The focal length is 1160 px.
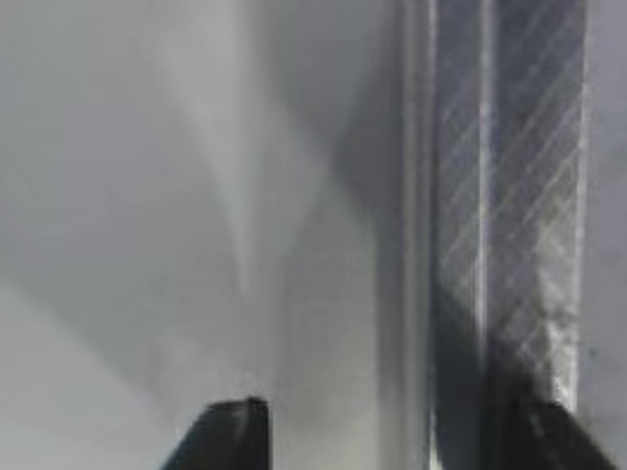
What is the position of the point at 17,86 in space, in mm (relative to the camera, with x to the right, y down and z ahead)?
(-29, -15, 117)

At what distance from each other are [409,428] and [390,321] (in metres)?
0.014

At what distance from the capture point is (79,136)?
119 millimetres

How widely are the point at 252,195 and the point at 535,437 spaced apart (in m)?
0.039

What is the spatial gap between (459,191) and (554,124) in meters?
0.012

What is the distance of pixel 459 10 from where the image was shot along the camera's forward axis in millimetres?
117

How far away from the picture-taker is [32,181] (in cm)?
12.0

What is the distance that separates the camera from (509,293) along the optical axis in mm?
127

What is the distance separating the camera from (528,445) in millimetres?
106

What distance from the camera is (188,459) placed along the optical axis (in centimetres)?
10.3

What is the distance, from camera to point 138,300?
0.415 ft

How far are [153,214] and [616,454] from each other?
0.060 m

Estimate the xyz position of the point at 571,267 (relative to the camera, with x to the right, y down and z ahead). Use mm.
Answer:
(28, 4, 127)

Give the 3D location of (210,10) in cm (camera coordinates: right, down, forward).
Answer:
(-1.0, -2.2, 11.6)

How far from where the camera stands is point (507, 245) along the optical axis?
0.126 meters

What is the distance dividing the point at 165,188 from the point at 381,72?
0.084 feet

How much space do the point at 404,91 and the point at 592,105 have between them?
2.0 cm

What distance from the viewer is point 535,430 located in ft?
0.355
